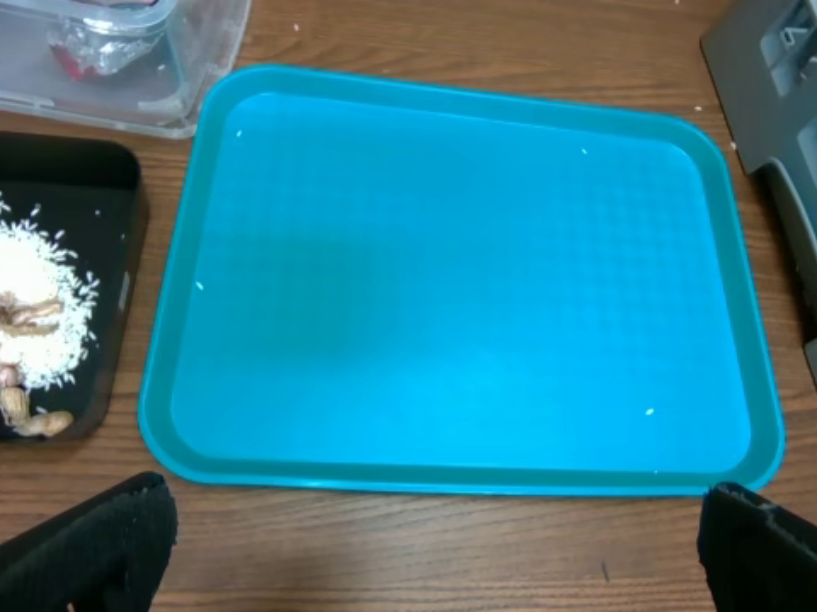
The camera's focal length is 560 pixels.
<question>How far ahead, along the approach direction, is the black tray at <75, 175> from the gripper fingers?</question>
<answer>29.0 cm.</answer>
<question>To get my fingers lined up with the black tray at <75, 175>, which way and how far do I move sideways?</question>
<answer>Left: 23.9 cm.</answer>
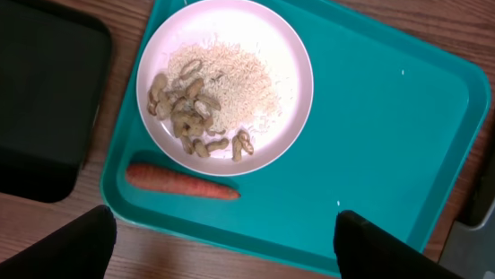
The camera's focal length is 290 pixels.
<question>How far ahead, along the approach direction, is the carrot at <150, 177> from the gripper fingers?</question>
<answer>17.6 cm.</answer>
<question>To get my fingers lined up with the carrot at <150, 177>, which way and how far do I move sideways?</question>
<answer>Left: 7.9 cm.</answer>
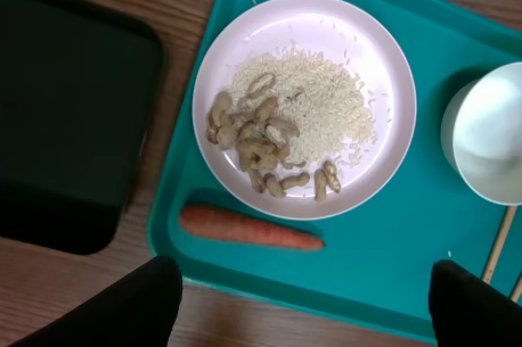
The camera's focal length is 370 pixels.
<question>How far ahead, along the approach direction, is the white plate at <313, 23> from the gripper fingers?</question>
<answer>25.0 cm.</answer>
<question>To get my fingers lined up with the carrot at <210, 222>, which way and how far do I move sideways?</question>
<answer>Left: 7.9 cm.</answer>
